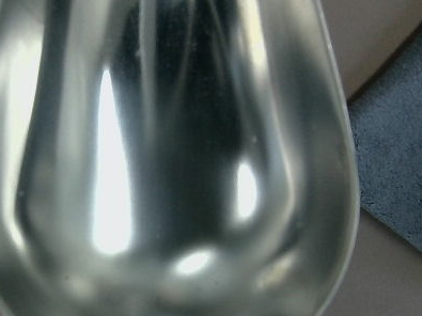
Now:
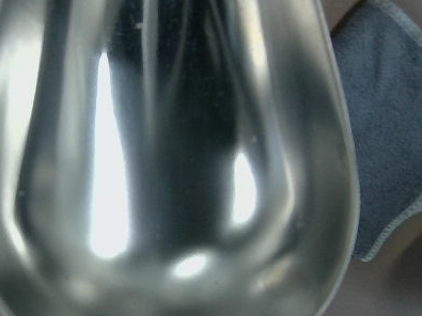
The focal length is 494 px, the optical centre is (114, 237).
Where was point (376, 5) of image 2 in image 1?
out of view
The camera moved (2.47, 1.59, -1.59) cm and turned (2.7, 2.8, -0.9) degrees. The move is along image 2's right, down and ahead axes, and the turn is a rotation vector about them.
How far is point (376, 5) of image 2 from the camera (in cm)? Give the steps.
In image 1: out of view, so can't triangulate
Estimated depth ≈ 27.2 cm
